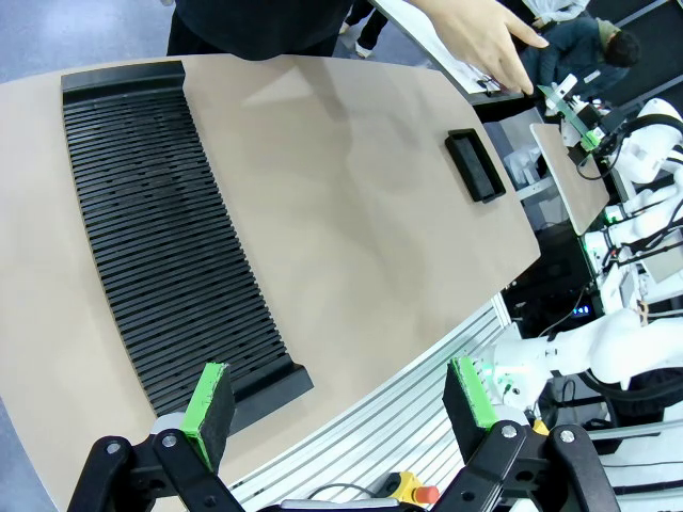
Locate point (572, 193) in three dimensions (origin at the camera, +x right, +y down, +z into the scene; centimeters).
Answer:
(123.3, -36.3, 178.8)

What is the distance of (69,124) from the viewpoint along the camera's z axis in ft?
1.240

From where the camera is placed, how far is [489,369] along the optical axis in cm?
94.9

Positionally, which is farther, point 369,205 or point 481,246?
point 481,246

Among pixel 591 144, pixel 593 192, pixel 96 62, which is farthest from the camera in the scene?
pixel 593 192

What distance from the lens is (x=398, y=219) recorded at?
0.695 metres

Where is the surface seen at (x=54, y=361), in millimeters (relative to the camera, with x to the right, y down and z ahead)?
(-306, 106, 325)

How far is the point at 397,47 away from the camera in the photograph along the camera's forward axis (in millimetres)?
2493

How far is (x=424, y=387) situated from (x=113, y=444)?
80.4cm

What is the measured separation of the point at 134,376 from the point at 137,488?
1.091 ft

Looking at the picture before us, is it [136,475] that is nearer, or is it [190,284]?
[136,475]

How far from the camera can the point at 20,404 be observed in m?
0.287

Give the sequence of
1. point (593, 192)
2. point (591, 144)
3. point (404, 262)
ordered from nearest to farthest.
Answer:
point (591, 144)
point (404, 262)
point (593, 192)

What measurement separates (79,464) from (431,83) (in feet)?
3.500

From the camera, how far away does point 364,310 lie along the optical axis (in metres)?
0.589

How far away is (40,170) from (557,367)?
109.7cm

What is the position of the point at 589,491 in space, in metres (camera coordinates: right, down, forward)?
(0.061, 0.057, 0.069)

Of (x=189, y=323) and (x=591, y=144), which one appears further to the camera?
(x=591, y=144)

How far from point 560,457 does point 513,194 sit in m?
1.058

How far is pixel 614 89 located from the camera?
11.098ft

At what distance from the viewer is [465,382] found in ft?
0.394

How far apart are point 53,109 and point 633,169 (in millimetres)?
982

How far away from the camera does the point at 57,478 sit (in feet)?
0.934
